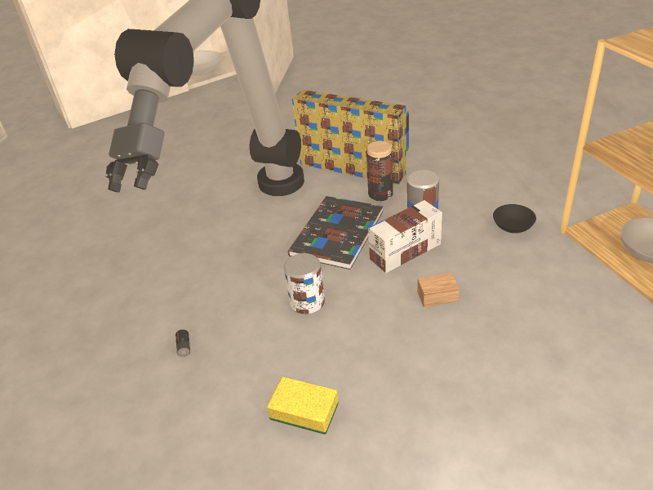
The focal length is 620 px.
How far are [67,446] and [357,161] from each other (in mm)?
952

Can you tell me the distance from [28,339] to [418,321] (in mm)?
812

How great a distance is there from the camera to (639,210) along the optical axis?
142.8cm

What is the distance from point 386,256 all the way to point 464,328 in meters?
0.228

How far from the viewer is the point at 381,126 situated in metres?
1.514

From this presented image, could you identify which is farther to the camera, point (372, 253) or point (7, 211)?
point (7, 211)

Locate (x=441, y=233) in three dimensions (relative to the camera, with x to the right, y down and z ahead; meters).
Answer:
(0.259, -0.025, 1.389)

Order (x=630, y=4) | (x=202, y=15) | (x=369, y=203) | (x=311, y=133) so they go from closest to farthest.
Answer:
(x=202, y=15) < (x=369, y=203) < (x=311, y=133) < (x=630, y=4)

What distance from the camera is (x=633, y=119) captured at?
175.3 cm

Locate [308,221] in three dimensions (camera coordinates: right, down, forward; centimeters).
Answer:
(-4.2, -5.6, 148.9)

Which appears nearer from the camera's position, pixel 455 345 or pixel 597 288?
pixel 455 345

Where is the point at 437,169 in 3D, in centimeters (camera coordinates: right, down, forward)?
(29.6, -20.2, 164.4)

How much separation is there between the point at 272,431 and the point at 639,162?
865mm

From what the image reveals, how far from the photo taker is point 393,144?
60.24 inches

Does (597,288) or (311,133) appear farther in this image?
(311,133)

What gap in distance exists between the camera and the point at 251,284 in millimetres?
1359

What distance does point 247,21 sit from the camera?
4.190 ft

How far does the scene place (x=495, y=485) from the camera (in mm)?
959

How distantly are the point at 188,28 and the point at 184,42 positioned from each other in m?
0.045

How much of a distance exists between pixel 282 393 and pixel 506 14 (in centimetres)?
196.5

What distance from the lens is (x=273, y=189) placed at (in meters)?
1.593

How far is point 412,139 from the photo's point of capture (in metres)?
1.773

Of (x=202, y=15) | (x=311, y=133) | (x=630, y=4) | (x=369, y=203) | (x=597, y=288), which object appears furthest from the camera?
(x=630, y=4)
